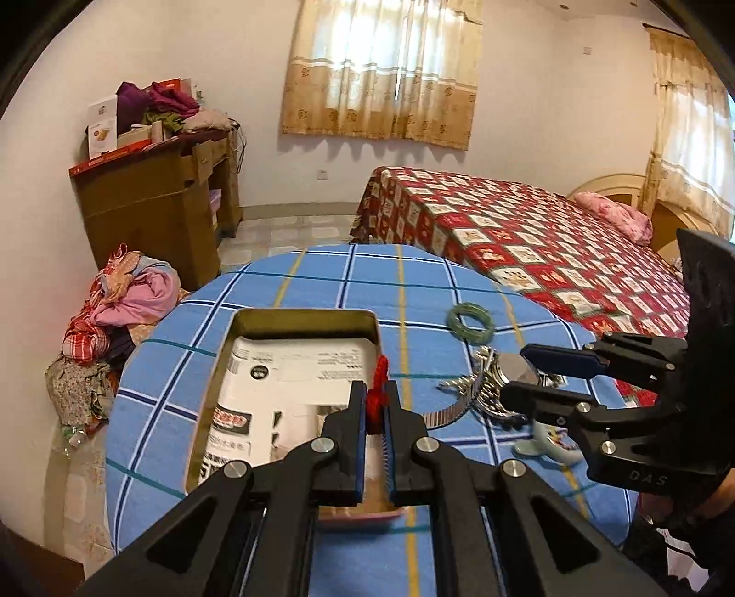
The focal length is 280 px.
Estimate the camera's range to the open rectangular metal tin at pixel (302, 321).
around 28.6 centimetres

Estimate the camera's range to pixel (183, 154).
around 74.7 centimetres

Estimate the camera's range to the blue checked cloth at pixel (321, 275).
around 39.1 centimetres

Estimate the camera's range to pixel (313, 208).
around 212.6 centimetres

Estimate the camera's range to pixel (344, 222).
around 208.7 centimetres

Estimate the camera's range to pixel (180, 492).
around 14.9 centimetres

